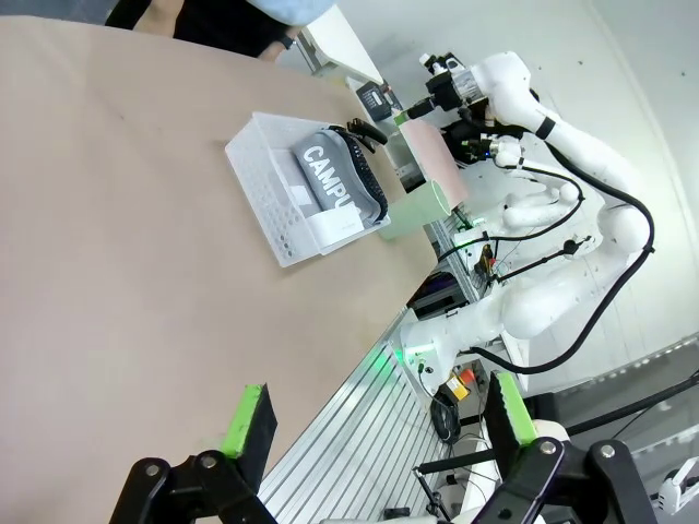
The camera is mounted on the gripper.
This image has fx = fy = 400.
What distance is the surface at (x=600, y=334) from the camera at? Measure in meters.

2.813

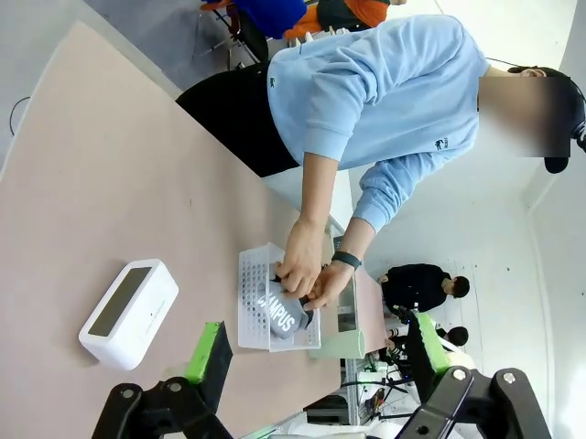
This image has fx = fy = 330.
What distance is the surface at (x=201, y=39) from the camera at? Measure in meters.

2.152

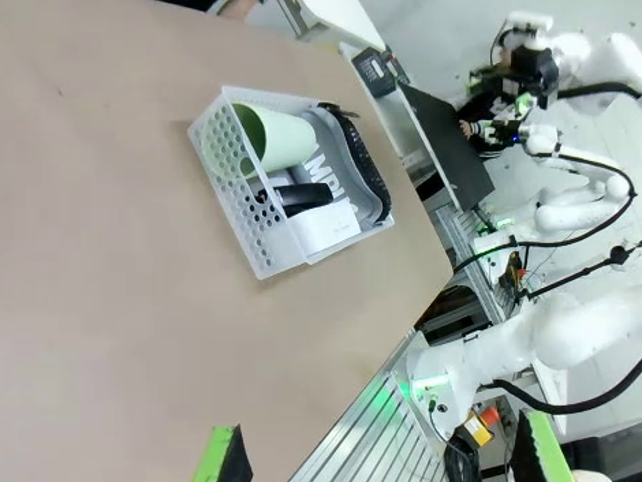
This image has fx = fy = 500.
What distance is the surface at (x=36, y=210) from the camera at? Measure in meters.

0.351

